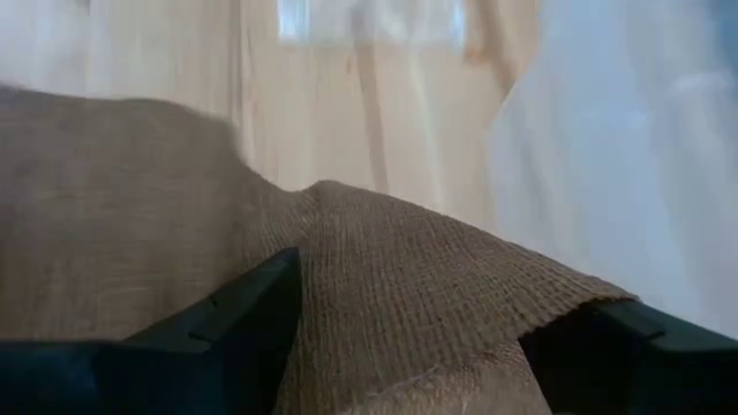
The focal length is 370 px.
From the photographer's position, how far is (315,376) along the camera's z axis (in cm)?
9.3

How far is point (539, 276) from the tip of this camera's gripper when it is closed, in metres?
0.037

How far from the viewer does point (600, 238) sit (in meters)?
0.273

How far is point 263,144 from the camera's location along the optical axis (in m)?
0.282

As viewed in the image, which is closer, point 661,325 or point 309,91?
point 661,325

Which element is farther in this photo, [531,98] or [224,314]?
[531,98]

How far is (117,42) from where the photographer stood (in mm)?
299

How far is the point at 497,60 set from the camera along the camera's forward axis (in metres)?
0.305

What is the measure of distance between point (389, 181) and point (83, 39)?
27.2cm

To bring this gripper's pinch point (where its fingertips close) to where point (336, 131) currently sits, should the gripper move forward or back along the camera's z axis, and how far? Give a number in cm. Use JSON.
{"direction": "forward", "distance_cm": 17.7}

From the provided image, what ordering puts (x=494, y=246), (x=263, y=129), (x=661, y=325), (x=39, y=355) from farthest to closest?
1. (x=263, y=129)
2. (x=494, y=246)
3. (x=661, y=325)
4. (x=39, y=355)

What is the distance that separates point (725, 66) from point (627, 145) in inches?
4.67

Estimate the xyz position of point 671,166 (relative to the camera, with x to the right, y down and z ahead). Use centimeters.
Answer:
(23.7, -3.0, 28.8)

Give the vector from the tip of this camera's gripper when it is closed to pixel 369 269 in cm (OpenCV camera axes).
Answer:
(-1.0, -0.1, -0.5)

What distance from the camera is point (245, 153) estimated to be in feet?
0.920

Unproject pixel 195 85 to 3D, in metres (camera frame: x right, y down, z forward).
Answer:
(-0.136, -0.094, 0.292)

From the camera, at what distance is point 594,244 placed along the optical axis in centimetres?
27.1

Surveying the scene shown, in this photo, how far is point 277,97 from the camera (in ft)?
0.957

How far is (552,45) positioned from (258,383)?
34.0 centimetres

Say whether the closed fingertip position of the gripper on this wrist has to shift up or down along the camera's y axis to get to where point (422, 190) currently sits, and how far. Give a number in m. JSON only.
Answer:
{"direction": "up", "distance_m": 0.029}

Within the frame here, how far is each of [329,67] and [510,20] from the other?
16.0 cm

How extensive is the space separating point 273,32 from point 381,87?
3.94 inches

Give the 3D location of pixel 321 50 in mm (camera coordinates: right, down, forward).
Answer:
(-38, -126, 302)

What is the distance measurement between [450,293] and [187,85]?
0.925 ft

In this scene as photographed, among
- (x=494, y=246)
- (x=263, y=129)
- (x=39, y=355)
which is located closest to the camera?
(x=39, y=355)

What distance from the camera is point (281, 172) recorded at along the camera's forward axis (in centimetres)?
27.8

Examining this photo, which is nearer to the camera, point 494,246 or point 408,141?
point 494,246
